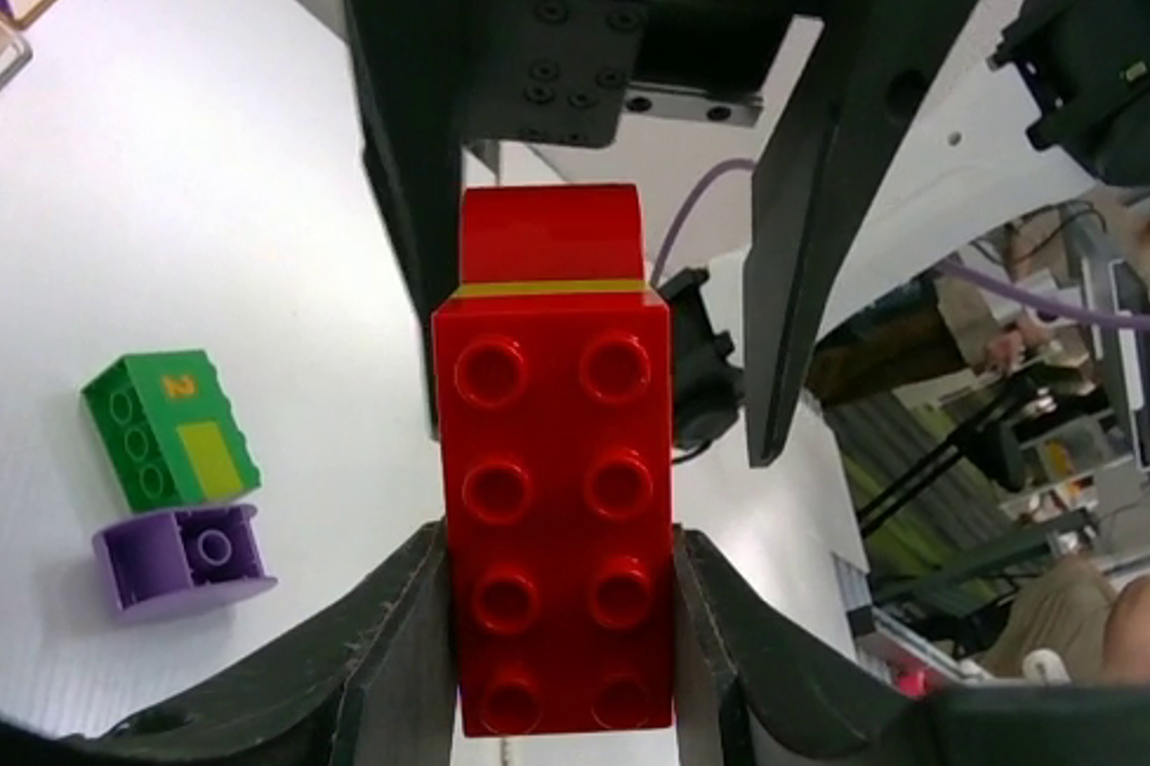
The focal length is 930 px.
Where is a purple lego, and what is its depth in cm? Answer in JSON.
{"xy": [170, 562], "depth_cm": 32.2}
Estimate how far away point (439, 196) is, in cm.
17.1
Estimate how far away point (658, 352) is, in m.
0.126
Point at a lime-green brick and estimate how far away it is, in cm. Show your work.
Position in the image: (161, 406)
Opposite edges: (136, 354), (200, 503)
Apparent size = sqrt((200 - 136)**2 + (503 - 354)**2) = 162 px
Real size ~ 6.4 cm
Depth = focal length * real size / apparent size = 930 * 6.4 / 162 = 36.7 cm
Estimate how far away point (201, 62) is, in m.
0.507
